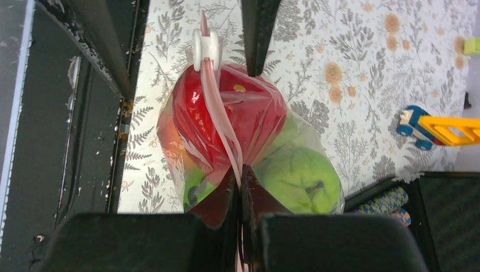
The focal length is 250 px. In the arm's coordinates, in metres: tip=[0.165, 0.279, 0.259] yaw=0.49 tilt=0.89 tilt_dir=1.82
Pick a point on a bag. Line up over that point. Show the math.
Bag: pixel (228, 126)
Going straight down, the gripper lands at: (197, 147)
Offset right in the picture ≈ -0.014 m, ignoring height (the point only appears right of the landing spot because of the viewpoint)
Offset up in the picture ≈ 0.025 m
Picture right, in the arm's axes = (cos(yaw), sin(yaw)) = (cos(0.49), sin(0.49)) = (0.882, 0.471)
Picture up, in the arm's axes = (-sin(yaw), cos(yaw)) = (-0.471, 0.882)
Move = offset right * picture right + offset up * picture up = -0.014 * (0.882, 0.471) + 0.025 * (-0.471, 0.882) = (-0.024, 0.015) m
New position = tip + move = (0.165, 0.279) + (-0.024, 0.015) = (0.141, 0.294) m
Length of the move = sqrt((-0.024)^2 + 0.015^2) = 0.028 m
Lined up to begin with (within 0.02 m)? 0.028 >= 0.02, so no
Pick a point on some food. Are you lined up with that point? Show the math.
Food: pixel (300, 178)
Going straight down, the gripper lands at: (197, 147)
Offset right in the picture ≈ 0.061 m
Offset up in the picture ≈ -0.015 m
Picture right, in the arm's axes = (cos(yaw), sin(yaw)) = (cos(0.49), sin(0.49)) = (0.882, 0.471)
Picture up, in the arm's axes = (-sin(yaw), cos(yaw)) = (-0.471, 0.882)
Move = offset right * picture right + offset up * picture up = 0.061 * (0.882, 0.471) + (-0.015) * (-0.471, 0.882) = (0.061, 0.016) m
New position = tip + move = (0.165, 0.279) + (0.061, 0.016) = (0.226, 0.295) m
Length of the move = sqrt(0.061^2 + 0.016^2) = 0.063 m
Lined up (within 0.02 m)? 0.063 >= 0.02, so no
